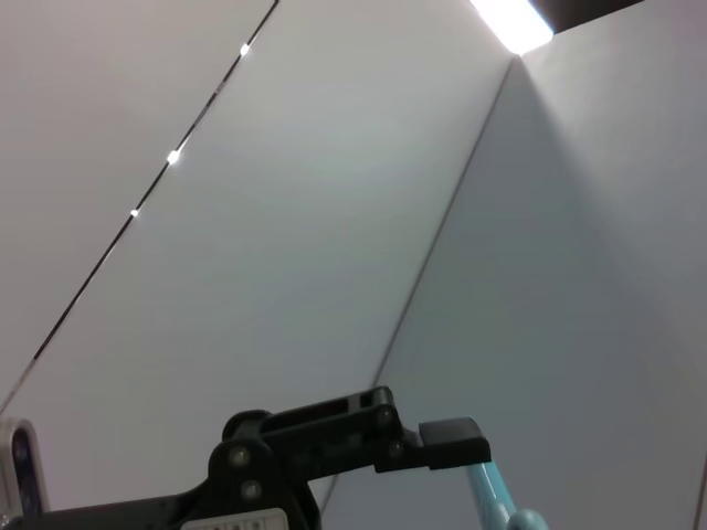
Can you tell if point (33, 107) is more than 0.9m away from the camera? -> Nope
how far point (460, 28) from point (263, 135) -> 0.402m
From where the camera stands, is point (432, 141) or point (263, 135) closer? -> Point (263, 135)
